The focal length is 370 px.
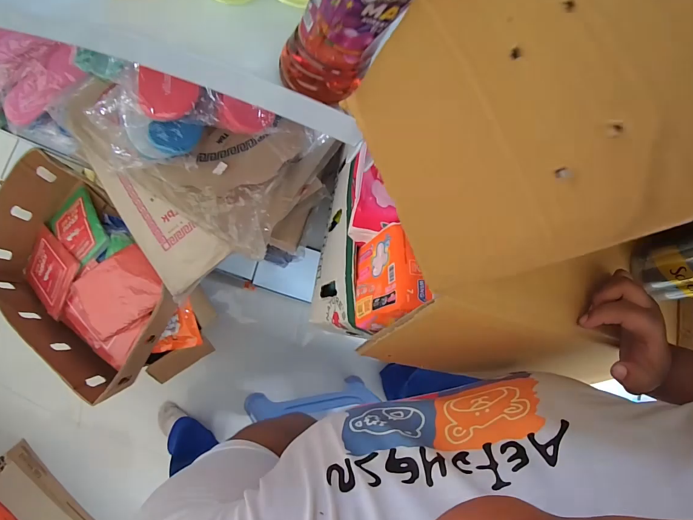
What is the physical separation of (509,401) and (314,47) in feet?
0.90

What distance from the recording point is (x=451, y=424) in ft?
0.81

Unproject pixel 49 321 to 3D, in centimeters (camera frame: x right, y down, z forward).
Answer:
(-61.6, 13.2, 57.8)

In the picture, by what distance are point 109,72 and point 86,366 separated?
0.53 m

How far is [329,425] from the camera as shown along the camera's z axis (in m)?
0.28

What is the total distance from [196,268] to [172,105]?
0.22 m

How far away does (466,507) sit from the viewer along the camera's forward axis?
9.9 cm

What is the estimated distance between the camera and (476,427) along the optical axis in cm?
23.5

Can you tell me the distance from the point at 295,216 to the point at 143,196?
9.14 inches

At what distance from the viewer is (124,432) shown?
101.1cm

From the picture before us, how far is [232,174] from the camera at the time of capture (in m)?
0.46

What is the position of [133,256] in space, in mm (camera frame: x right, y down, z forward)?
(-408, -4, 630)

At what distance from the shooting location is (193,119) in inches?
15.32

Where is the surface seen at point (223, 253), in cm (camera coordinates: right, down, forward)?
(-17.0, -0.9, 49.6)

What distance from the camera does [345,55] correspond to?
0.631 ft

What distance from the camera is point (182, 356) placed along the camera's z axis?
74.6 centimetres
